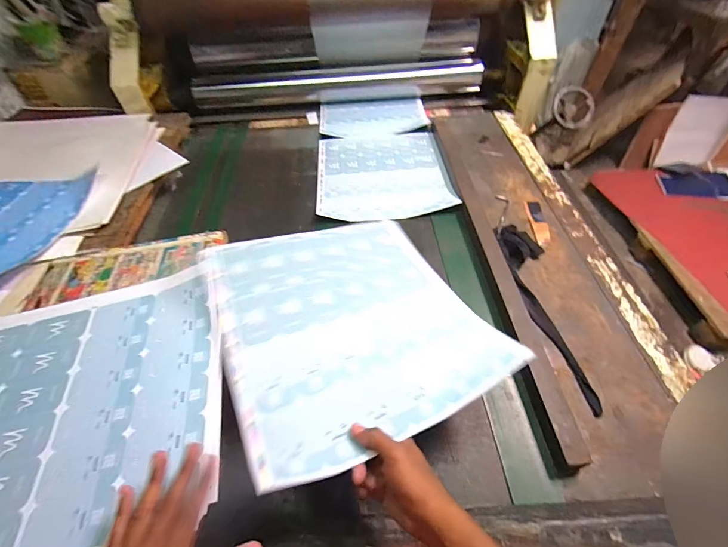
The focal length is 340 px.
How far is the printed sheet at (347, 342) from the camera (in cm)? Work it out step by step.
Opposite edges: (238, 429), (534, 354)
True size ≈ 45.9 cm
Size in pixels = √((534 - 238)² + (429 - 354)²) = 305 px
Depth = focal length × true size / size in pixels = 340 × 45.9 / 305 = 51.2 cm
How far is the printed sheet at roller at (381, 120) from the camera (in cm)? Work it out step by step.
Opposite edges: (319, 122), (427, 115)
True size ≈ 37.1 cm
Size in pixels = √((427 - 319)² + (122 - 115)²) = 108 px
Depth = focal length × true size / size in pixels = 340 × 37.1 / 108 = 116.8 cm
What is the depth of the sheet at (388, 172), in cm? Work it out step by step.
Opposite edges: (315, 209), (460, 199)
True size ≈ 40.9 cm
Size in pixels = √((460 - 315)² + (209 - 199)²) = 145 px
Depth = focal length × true size / size in pixels = 340 × 40.9 / 145 = 95.9 cm
